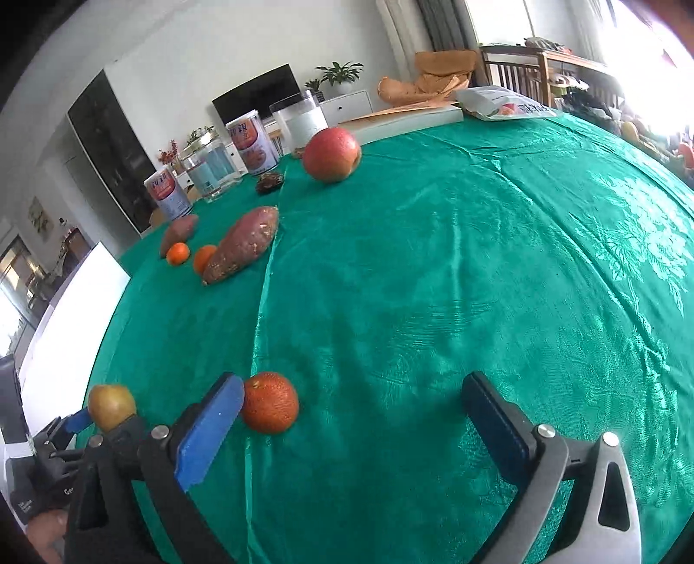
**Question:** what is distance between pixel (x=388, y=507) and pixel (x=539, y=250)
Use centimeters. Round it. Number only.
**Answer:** 18

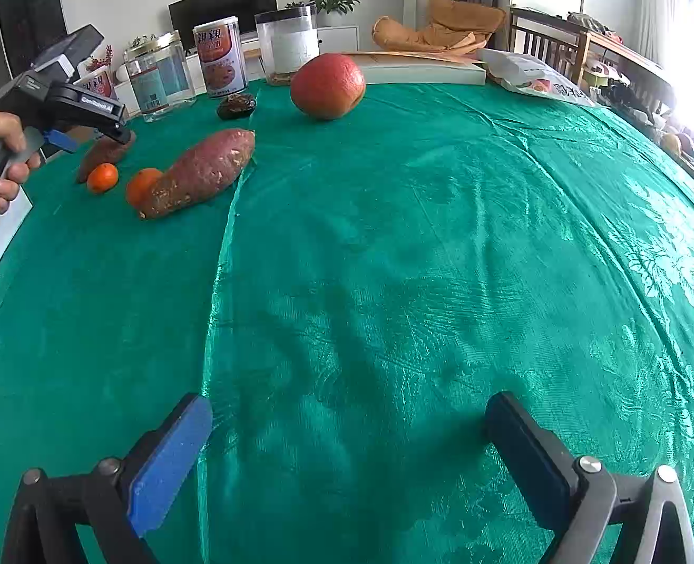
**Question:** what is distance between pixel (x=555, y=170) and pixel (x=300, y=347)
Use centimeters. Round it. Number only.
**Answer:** 25

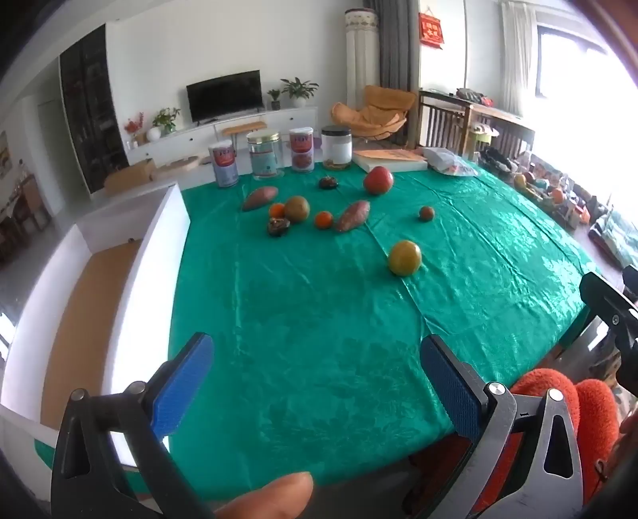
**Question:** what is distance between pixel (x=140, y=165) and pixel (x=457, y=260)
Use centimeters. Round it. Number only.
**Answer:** 297

